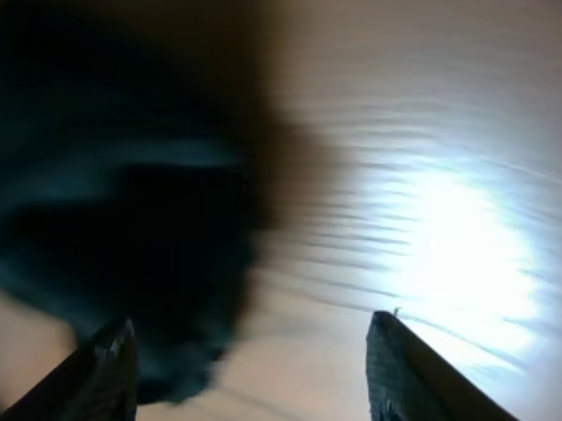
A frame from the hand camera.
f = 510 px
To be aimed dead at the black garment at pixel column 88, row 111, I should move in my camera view up.
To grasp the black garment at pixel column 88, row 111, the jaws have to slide left.
